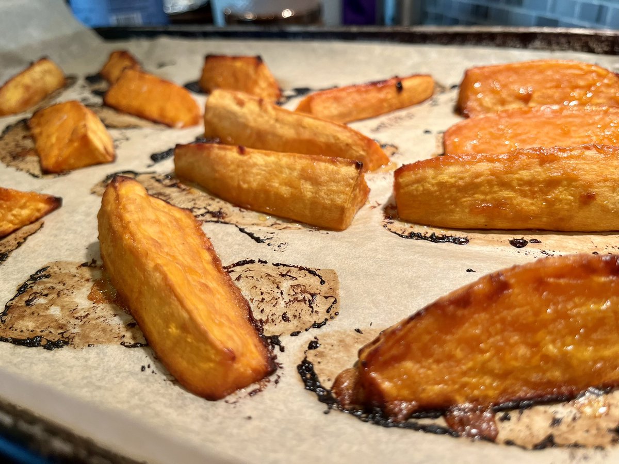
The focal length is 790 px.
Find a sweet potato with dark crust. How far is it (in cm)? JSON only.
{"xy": [179, 292], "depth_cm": 20.4}
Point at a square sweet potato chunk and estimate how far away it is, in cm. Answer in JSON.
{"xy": [70, 137], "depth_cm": 30.5}
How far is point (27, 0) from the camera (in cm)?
41.2
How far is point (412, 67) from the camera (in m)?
0.375
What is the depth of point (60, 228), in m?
0.272
